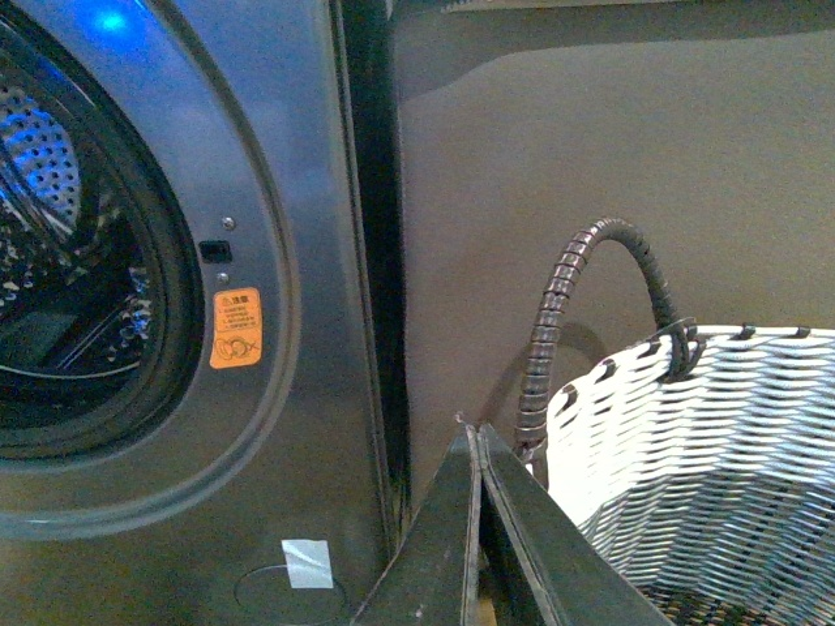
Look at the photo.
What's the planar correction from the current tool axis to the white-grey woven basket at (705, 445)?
Right by 0.19 m, down by 0.18 m.

